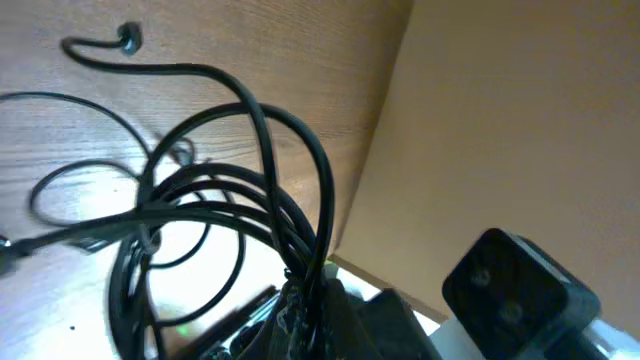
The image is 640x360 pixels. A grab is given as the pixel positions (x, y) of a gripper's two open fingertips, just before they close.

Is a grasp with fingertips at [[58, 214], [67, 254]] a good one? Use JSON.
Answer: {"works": true}

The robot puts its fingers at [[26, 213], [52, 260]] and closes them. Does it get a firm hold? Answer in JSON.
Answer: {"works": true}

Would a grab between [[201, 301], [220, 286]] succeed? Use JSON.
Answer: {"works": false, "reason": "too_narrow"}

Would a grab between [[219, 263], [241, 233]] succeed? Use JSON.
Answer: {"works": true}

